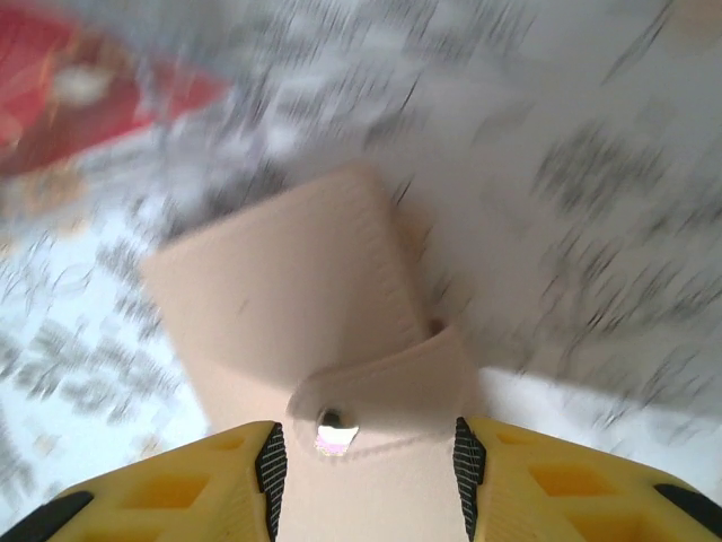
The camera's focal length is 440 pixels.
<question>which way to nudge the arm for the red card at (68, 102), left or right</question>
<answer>left</answer>
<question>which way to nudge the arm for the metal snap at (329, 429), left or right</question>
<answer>left</answer>
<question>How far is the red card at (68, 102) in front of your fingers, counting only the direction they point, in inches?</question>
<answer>2.8</answer>
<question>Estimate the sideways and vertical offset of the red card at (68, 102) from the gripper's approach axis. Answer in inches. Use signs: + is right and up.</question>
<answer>-3.5, 2.5</answer>
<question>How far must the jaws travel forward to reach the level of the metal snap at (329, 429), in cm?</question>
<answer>1.8</answer>
